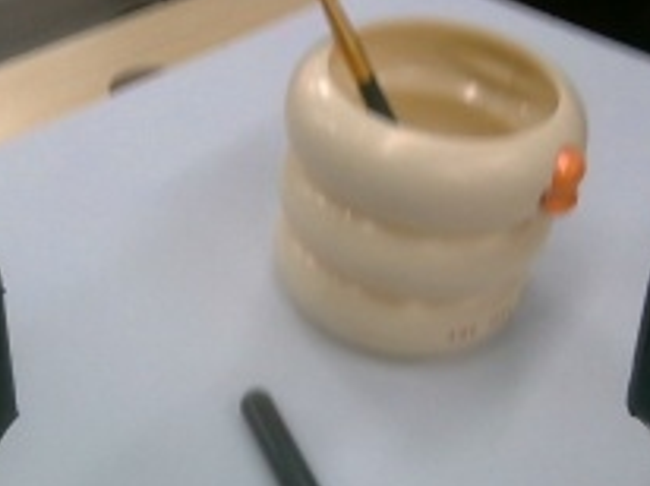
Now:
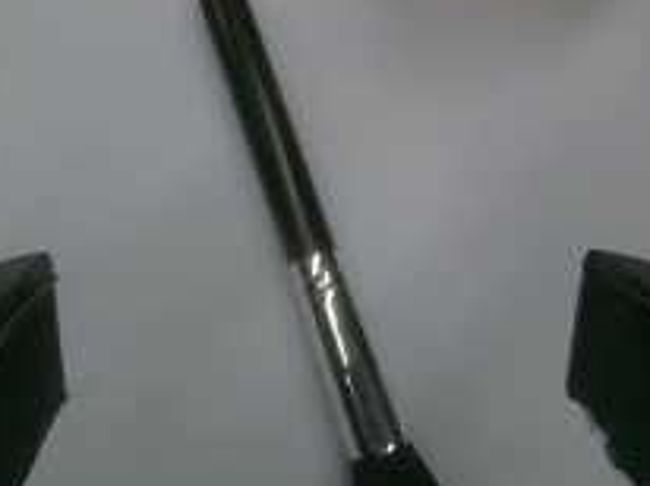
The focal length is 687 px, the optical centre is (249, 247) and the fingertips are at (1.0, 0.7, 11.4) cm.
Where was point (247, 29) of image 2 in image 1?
[281, 430]
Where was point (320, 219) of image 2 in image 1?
out of view
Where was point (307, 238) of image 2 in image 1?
out of view
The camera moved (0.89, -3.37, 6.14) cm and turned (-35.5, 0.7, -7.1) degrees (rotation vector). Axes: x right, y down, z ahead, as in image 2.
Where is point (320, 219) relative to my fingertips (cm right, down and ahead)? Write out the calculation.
Same point in image 1: out of view, so can't triangulate
Estimated depth ≈ 15.9 cm
Right of the camera = (x - centre x) * depth / focal length = (320 - 249) * 15.9 / 687 = 1.6 cm
Down from the camera = (y - centre y) * depth / focal length = (219 - 247) * 15.9 / 687 = -0.6 cm
Offset = (right, down, depth) - fingertips = (1.6, -0.6, 15.9) - (1.0, 0.7, 11.4) = (0.6, -1.3, 4.5) cm
If I closed now, would that point be between the fingertips? no
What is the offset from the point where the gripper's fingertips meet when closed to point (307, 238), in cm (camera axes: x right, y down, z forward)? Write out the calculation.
Same point in image 1: out of view, so can't triangulate
Estimated depth ≈ 15.6 cm
Right of the camera = (x - centre x) * depth / focal length = (307 - 249) * 15.6 / 687 = 1.3 cm
Down from the camera = (y - centre y) * depth / focal length = (238 - 247) * 15.6 / 687 = -0.2 cm
Offset = (right, down, depth) - fingertips = (1.3, -0.2, 15.6) - (1.0, 0.7, 11.4) = (0.3, -0.9, 4.2) cm
If I closed now, would that point be between the fingertips? no
